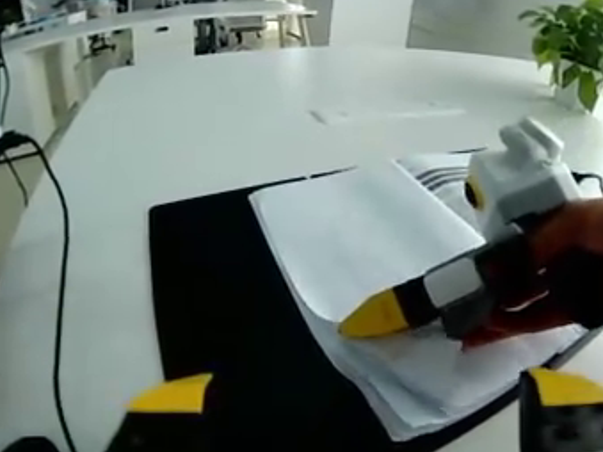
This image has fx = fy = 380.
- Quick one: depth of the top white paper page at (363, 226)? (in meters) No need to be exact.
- 0.36 meters
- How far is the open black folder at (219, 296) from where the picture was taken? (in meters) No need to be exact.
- 0.29 meters
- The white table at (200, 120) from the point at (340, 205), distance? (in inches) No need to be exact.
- 13 inches
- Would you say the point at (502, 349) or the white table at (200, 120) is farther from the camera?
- the white table at (200, 120)
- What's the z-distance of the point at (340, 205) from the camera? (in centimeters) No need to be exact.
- 39 centimeters
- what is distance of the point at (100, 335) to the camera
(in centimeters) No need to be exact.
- 26 centimeters
